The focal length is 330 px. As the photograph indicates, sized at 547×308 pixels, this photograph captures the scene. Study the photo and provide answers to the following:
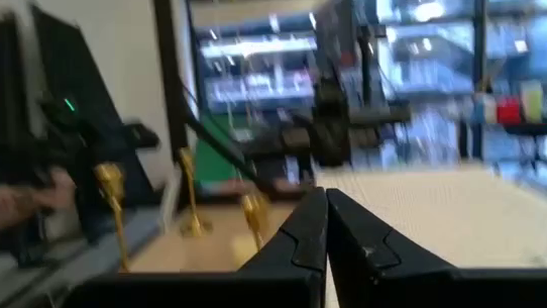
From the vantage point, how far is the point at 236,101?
376.8 cm

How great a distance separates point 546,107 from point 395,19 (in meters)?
1.903

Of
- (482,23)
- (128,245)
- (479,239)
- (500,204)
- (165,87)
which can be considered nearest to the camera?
(479,239)

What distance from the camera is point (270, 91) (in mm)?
3664

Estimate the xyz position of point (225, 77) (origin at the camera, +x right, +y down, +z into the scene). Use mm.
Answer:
(-536, -874, 3734)

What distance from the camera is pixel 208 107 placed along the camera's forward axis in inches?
151.32

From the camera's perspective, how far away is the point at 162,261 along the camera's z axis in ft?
1.912

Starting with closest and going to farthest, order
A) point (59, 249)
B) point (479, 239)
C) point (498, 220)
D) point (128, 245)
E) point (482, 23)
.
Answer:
point (479, 239) → point (498, 220) → point (128, 245) → point (59, 249) → point (482, 23)

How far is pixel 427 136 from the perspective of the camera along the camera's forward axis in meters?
3.506

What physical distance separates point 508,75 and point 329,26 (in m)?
3.041

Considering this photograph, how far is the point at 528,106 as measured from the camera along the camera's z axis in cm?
200.7

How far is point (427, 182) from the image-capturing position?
396mm

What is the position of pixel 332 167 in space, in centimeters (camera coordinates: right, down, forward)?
(13.8, 3.0, 75.3)

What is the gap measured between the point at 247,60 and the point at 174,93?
3.027 meters

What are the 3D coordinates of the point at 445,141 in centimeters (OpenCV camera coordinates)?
(191.1, -13.5, 347.5)

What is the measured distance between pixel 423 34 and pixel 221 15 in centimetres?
226.2

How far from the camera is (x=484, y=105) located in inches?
81.81

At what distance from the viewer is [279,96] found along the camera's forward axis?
3.660m

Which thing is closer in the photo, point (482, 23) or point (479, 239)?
point (479, 239)

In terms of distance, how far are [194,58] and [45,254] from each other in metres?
2.307

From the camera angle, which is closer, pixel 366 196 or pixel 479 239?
pixel 479 239

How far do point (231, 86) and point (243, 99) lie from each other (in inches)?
7.95

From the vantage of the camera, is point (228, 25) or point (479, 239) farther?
point (228, 25)
